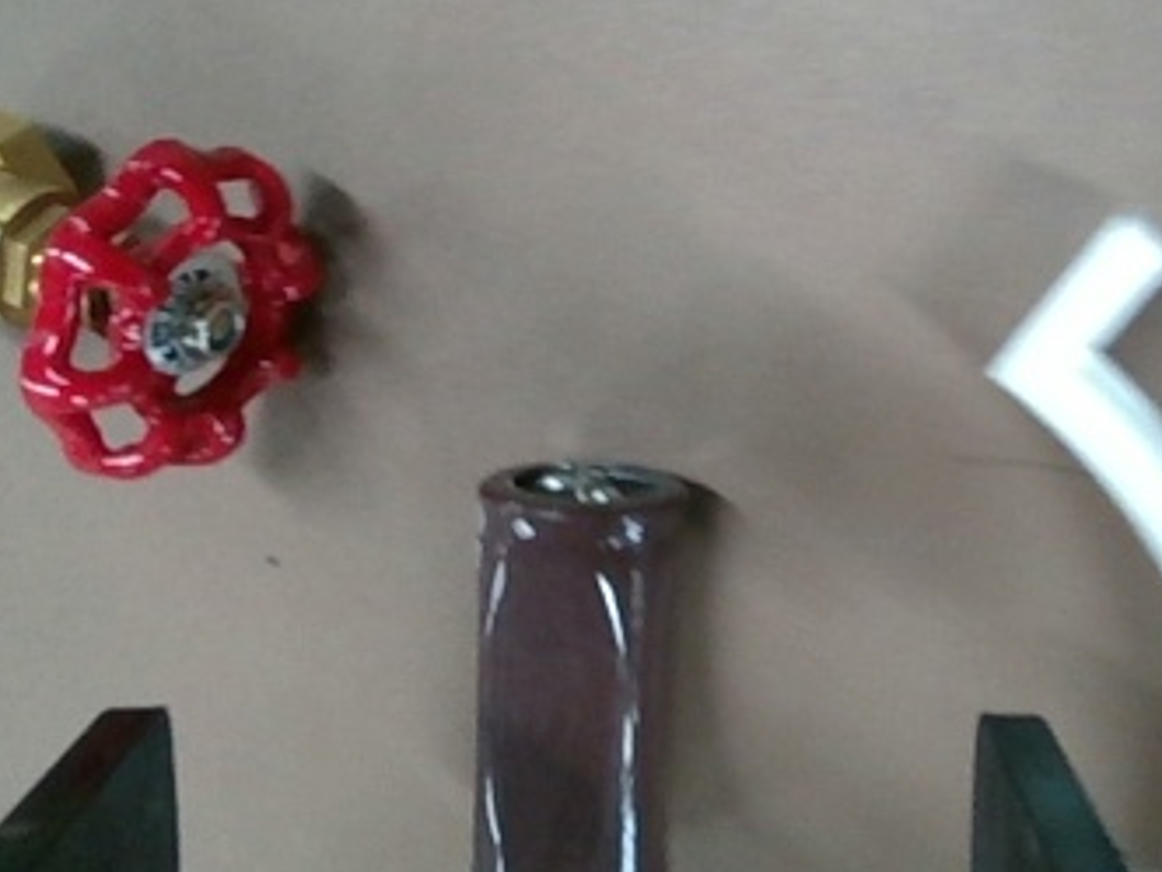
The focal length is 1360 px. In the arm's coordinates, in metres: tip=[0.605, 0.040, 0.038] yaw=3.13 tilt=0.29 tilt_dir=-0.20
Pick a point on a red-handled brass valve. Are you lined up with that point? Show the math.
Red-handled brass valve: at (152, 292)
Spot straight below the gripper: (640, 710)
Gap right in the picture ≈ -0.061 m
Gap up in the picture ≈ 0.060 m
Picture right, in the arm's axes = (cos(yaw), sin(yaw)) = (cos(3.13), sin(3.13)) = (-1.000, 0.012)
Picture up, in the arm's axes = (-sin(yaw), cos(yaw)) = (-0.012, -1.000)
Move = gap right * picture right + gap up * picture up = -0.061 * (-1.000, 0.012) + 0.060 * (-0.012, -1.000) = (0.060, -0.061) m
Goal = tip + move = (0.605, 0.040) + (0.060, -0.061) = (0.665, -0.021) m
Distance to move = sqrt(0.060^2 + (-0.061)^2) = 0.086 m
Lined up (within 0.02 m)? 0.086 >= 0.02, so no
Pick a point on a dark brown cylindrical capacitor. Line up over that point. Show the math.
Dark brown cylindrical capacitor: at (582, 537)
Spot straight below the gripper: (640, 710)
Gap right in the picture ≈ -0.006 m
Gap up in the picture ≈ 0.025 m
Picture right, in the arm's axes = (cos(yaw), sin(yaw)) = (cos(3.13), sin(3.13)) = (-1.000, 0.012)
Picture up, in the arm's axes = (-sin(yaw), cos(yaw)) = (-0.012, -1.000)
Move = gap right * picture right + gap up * picture up = -0.006 * (-1.000, 0.012) + 0.025 * (-0.012, -1.000) = (0.006, -0.025) m
Goal = tip + move = (0.605, 0.040) + (0.006, -0.025) = (0.611, 0.015) m
Distance to move = sqrt(0.006^2 + (-0.025)^2) = 0.026 m
Lined up already (within 0.02 m)? 0.026 >= 0.02, so no
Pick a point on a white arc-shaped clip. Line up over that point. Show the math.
White arc-shaped clip: at (1055, 365)
Spot straight below the gripper: (640, 710)
Gap right in the picture ≈ 0.056 m
Gap up in the picture ≈ 0.050 m
Picture right, in the arm's axes = (cos(yaw), sin(yaw)) = (cos(3.13), sin(3.13)) = (-1.000, 0.012)
Picture up, in the arm's axes = (-sin(yaw), cos(yaw)) = (-0.012, -1.000)
Move = gap right * picture right + gap up * picture up = 0.056 * (-1.000, 0.012) + 0.050 * (-0.012, -1.000) = (-0.057, -0.049) m
Goal = tip + move = (0.605, 0.040) + (-0.057, -0.049) = (0.548, -0.009) m
Distance to move = sqrt((-0.057)^2 + (-0.049)^2) = 0.075 m
Lined up already (within 0.02 m)? 0.075 >= 0.02, so no
